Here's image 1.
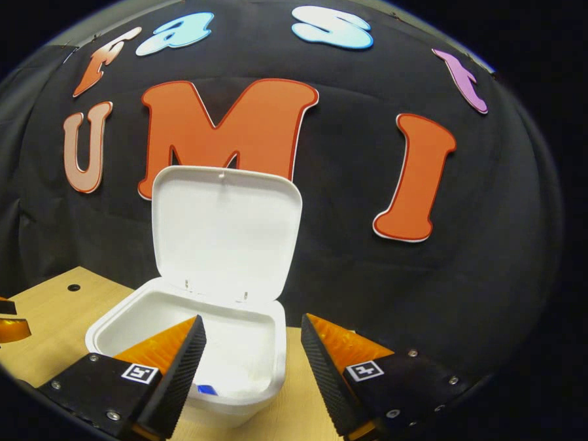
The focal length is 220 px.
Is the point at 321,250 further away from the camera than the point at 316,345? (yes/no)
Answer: Yes
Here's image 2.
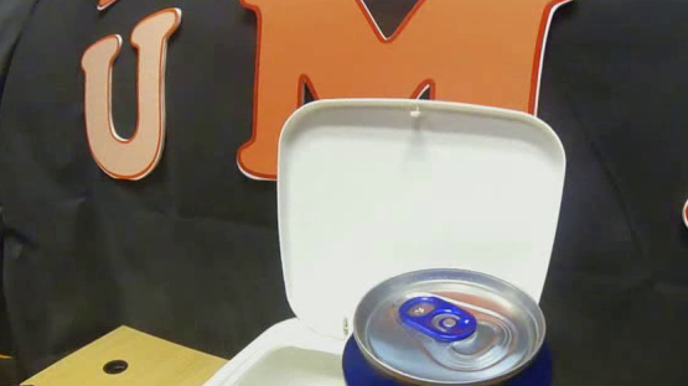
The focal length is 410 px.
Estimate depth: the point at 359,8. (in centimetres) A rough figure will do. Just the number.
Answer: 36
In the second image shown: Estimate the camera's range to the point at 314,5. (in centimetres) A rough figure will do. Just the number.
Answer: 37
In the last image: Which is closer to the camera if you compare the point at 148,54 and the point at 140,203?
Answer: point at 148,54
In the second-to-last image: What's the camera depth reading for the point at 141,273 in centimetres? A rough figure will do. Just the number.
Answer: 46
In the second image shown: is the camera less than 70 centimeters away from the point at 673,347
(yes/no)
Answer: Yes
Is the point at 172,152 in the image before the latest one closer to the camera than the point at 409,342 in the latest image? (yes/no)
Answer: No
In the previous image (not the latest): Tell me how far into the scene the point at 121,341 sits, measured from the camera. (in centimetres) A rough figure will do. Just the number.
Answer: 14
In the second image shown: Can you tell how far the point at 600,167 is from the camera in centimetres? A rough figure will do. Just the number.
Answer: 32
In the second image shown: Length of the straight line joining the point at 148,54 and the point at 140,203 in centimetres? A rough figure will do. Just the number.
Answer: 26
